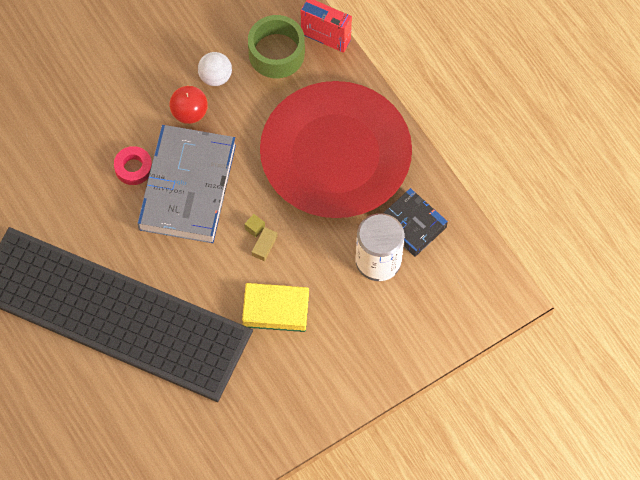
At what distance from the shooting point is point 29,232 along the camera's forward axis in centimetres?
303.7

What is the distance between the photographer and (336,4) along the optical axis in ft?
12.984

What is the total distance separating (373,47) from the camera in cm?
391.7

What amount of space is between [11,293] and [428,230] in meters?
0.674

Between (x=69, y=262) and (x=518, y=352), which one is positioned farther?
(x=518, y=352)

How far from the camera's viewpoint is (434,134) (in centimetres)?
383.8

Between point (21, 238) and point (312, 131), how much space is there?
50.9 centimetres

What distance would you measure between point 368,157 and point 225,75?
0.900 feet

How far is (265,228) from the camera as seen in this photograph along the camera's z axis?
9.920ft

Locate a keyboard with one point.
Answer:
[119, 315]

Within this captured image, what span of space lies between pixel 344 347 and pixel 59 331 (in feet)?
1.479

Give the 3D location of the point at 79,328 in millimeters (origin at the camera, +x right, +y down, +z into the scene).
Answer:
(-379, 140, 2954)

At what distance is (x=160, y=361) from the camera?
2.933 meters

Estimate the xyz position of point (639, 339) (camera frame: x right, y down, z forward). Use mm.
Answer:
(625, 195, 3664)

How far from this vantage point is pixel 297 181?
120.77 inches

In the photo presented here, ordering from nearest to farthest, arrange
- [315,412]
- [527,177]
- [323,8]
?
[315,412] → [323,8] → [527,177]

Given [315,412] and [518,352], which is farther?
[518,352]

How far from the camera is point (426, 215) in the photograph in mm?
3023

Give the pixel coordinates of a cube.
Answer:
(254,225)
